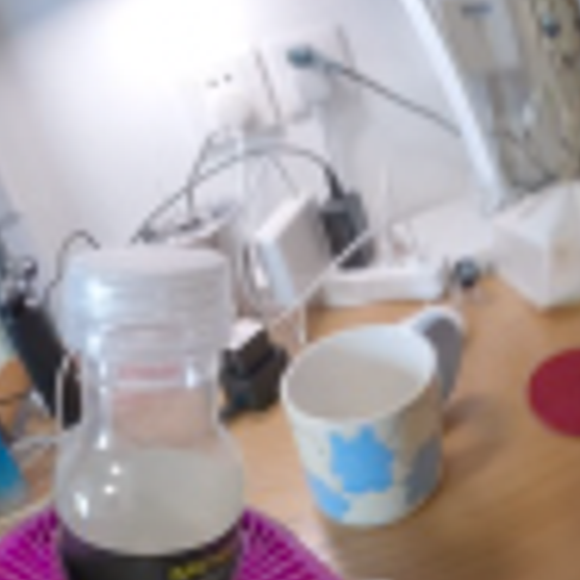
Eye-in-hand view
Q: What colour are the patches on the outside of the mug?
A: The patches on the mug are light blue.
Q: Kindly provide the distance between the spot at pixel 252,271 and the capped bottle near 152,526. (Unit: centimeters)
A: 63.3 cm
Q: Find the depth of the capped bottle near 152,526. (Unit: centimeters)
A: 9.9 cm
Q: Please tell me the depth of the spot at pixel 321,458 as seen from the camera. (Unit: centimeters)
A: 39.0 cm
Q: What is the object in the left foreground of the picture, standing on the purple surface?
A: A clear bottle with a cap
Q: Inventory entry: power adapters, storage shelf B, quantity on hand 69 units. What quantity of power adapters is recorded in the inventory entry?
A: 69 units
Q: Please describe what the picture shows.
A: The picture shows a blurry view of a wooden desk with a capped clear bottle, a patterned mug and a red round item, with power adapters, cables and wall sockets behind them.
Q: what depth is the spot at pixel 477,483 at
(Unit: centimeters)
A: 42.2 cm
